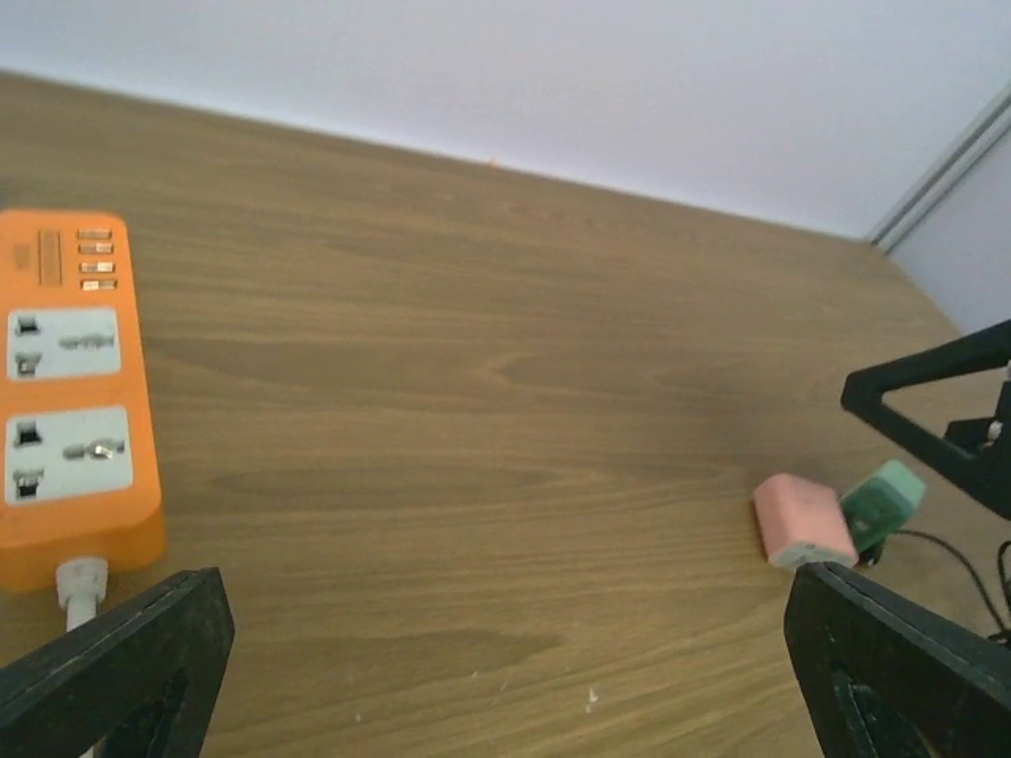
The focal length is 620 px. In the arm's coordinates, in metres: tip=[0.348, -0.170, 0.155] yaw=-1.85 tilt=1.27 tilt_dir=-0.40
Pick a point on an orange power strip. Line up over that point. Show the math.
Orange power strip: pixel (82, 490)
Spot straight below the gripper: below the picture
Offset right in the picture ~ -0.100 m
Offset up in the picture ~ 0.071 m
Picture right, in the arm's axes = (cos(yaw), sin(yaw)) = (cos(-1.85), sin(-1.85)) = (-0.276, -0.961)
Picture up, in the arm's axes = (-sin(yaw), cos(yaw)) = (0.961, -0.276)
Move = offset right * picture right + offset up * picture up = -0.100 * (-0.276, -0.961) + 0.071 * (0.961, -0.276) = (0.096, 0.077) m
Goal = tip + move = (0.348, -0.170) + (0.096, 0.077) = (0.444, -0.093) m
Length of the move = sqrt(0.096**2 + 0.077**2) = 0.123 m
Lined up before moving (within 0.02 m)? 0.123 >= 0.02, so no
